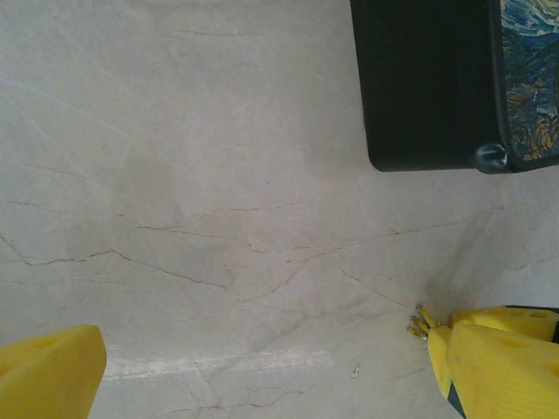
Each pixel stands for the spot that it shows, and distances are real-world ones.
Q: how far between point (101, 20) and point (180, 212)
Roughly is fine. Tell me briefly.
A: Best guess: 9 cm.
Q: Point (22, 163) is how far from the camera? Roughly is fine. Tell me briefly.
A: Roughly 15 cm.
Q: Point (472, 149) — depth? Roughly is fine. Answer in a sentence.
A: The depth is 14 cm.
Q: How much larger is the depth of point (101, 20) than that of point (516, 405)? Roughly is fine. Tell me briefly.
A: 9 cm behind.
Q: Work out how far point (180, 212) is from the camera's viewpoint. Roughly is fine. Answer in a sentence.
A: I'd say 17 cm.
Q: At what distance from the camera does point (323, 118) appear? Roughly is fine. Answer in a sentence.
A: It's about 20 cm away.
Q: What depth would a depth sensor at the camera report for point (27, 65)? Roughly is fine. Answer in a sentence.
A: It's about 15 cm away.
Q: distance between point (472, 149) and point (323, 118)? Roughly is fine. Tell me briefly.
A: Roughly 8 cm.
